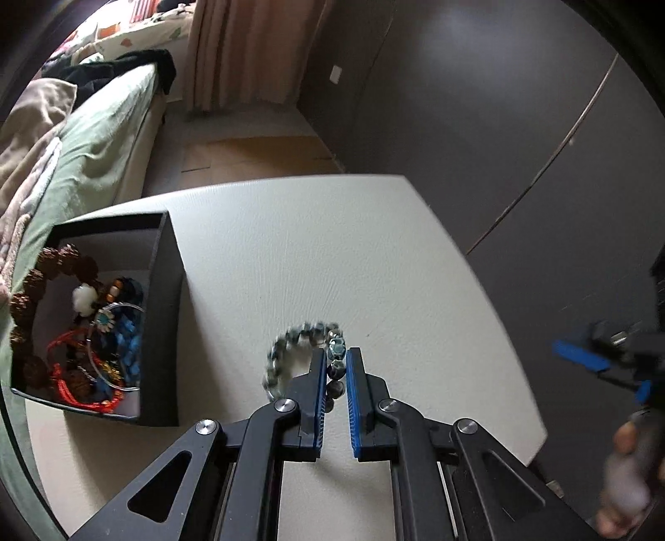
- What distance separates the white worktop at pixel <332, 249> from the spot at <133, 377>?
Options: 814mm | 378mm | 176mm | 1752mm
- 176mm
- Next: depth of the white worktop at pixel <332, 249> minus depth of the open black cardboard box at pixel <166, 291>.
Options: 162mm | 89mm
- 89mm
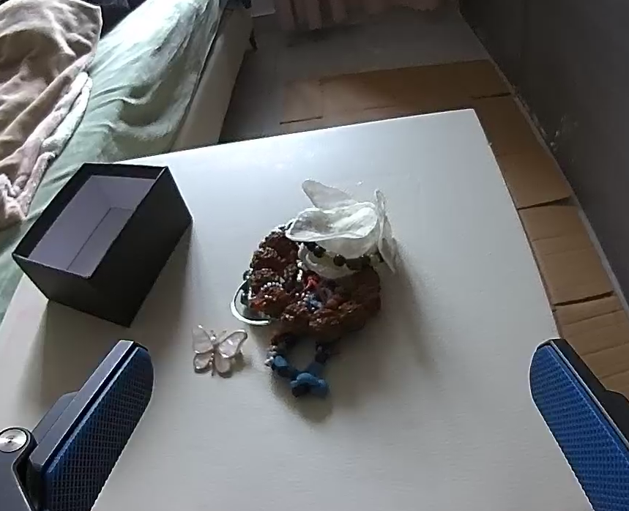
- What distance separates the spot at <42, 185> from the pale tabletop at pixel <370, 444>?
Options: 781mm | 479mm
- 479mm
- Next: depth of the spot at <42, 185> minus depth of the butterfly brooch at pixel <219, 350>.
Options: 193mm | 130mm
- 193mm
